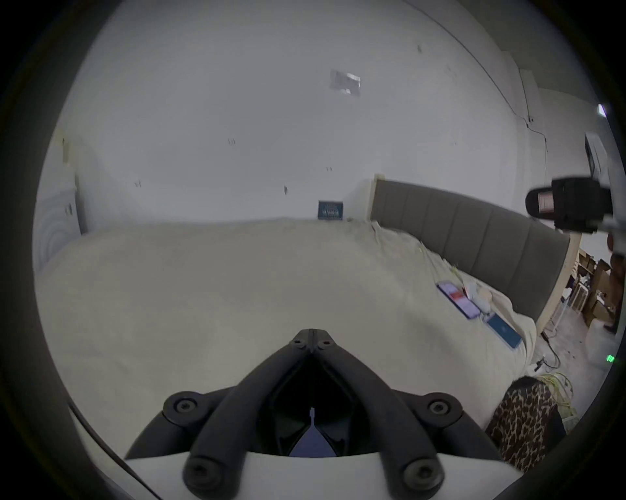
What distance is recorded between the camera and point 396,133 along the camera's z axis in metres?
1.125

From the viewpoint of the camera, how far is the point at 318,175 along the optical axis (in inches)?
43.78

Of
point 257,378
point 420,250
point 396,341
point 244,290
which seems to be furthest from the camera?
point 420,250

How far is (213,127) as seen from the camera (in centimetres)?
80.2

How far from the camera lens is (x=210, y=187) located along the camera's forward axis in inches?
37.06

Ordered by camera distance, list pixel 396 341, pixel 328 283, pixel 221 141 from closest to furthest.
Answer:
pixel 396 341 → pixel 328 283 → pixel 221 141

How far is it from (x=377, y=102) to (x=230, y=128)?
1.010 metres

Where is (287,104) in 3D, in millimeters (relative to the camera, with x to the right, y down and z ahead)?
(-156, -868, 870)

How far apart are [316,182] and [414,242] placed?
69.8cm

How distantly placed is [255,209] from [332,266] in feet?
2.347

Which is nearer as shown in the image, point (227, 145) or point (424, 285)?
point (424, 285)

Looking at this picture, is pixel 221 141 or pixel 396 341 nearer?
pixel 396 341

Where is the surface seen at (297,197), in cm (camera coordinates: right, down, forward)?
(-10.2, -33.4, 113.1)

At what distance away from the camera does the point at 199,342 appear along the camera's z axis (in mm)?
267

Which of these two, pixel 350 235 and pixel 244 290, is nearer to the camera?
pixel 244 290

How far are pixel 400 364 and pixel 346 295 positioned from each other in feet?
0.714

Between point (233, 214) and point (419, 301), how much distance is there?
1.050 metres

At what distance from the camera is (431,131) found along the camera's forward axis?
3.865ft

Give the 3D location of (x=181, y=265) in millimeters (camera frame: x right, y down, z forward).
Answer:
(-410, 46, 479)

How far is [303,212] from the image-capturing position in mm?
1183

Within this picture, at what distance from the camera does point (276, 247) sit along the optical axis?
67.6 cm

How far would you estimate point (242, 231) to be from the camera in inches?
32.13

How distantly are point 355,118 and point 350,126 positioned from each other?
0.247ft
